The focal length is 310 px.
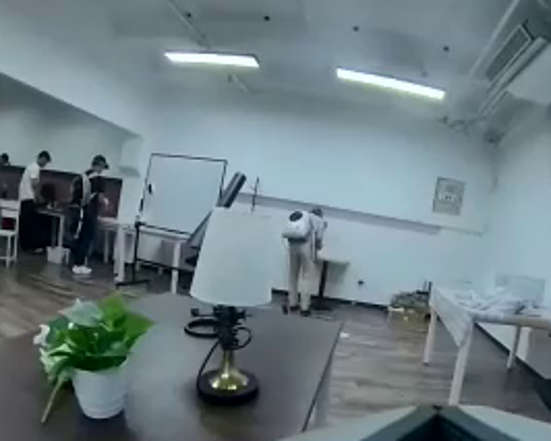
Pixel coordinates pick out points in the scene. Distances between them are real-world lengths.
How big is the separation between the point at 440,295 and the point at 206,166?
2.919 meters

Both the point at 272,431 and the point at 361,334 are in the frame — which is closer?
the point at 272,431

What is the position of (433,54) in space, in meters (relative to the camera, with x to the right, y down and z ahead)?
(1.554, -1.902, 2.968)

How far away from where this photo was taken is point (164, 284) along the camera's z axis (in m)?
4.416

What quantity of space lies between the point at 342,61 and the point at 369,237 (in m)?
2.349

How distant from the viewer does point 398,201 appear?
4.108 metres

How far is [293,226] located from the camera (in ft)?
12.130

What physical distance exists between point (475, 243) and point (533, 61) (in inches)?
110.48

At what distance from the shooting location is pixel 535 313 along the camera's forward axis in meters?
1.490

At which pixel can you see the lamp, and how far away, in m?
(228,278), 0.586 m

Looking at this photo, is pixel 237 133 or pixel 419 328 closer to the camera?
pixel 419 328

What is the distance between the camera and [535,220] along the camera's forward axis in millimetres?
2338

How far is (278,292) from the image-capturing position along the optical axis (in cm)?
454.6

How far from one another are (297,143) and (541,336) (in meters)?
3.879

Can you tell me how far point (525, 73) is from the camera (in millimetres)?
1901

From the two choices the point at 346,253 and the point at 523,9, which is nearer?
the point at 523,9

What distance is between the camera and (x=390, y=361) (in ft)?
8.091

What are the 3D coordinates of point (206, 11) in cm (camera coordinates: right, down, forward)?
(-97.6, -236.7, 361.3)
